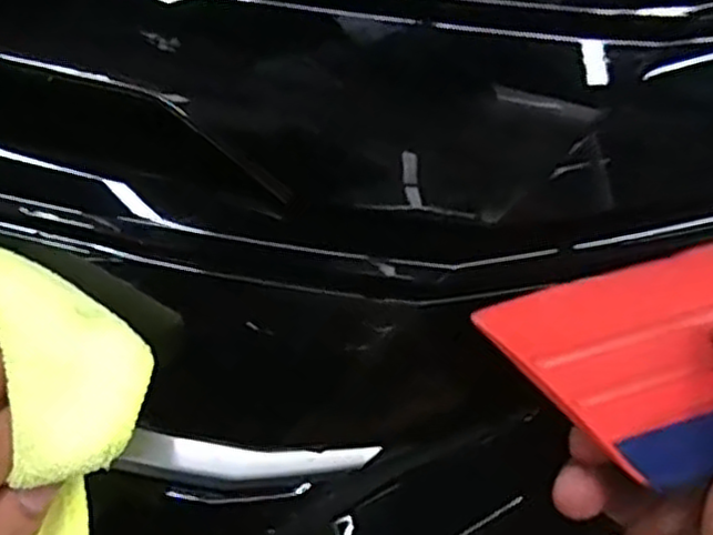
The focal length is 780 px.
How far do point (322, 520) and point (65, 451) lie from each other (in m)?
0.110

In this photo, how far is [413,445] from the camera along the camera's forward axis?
0.962 ft

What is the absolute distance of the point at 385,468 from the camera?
293 mm

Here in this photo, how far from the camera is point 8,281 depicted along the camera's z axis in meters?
0.233

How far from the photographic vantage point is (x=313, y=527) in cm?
29.4

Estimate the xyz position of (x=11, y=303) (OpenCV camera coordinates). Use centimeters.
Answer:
(-11.0, 1.2, 22.8)

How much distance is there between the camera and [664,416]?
226 mm

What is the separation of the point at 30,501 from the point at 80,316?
6.4 cm

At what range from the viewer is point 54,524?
255 mm

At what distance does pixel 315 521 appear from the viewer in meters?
0.294

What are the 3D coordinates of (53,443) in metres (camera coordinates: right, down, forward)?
(-0.093, 0.054, 0.223)

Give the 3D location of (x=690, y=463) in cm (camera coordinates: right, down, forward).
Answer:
(7.7, 4.8, 21.4)

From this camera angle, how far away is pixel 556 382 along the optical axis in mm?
232

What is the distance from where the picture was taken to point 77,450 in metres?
0.224
